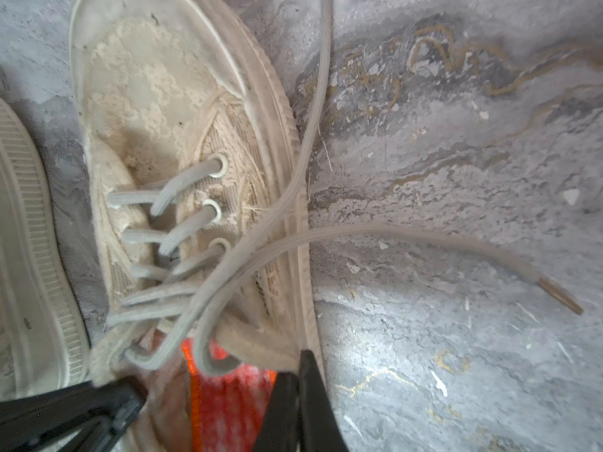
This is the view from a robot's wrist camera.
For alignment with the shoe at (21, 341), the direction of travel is left.
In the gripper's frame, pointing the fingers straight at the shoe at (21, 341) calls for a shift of 20.5 cm left and 6.8 cm down.
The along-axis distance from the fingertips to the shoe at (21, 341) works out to 6.5 cm.
